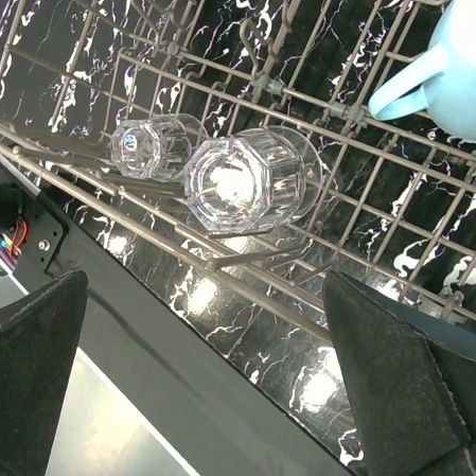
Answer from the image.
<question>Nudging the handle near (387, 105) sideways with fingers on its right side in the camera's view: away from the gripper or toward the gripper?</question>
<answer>toward the gripper</answer>
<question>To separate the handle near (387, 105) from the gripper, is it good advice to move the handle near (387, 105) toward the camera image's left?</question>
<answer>no</answer>
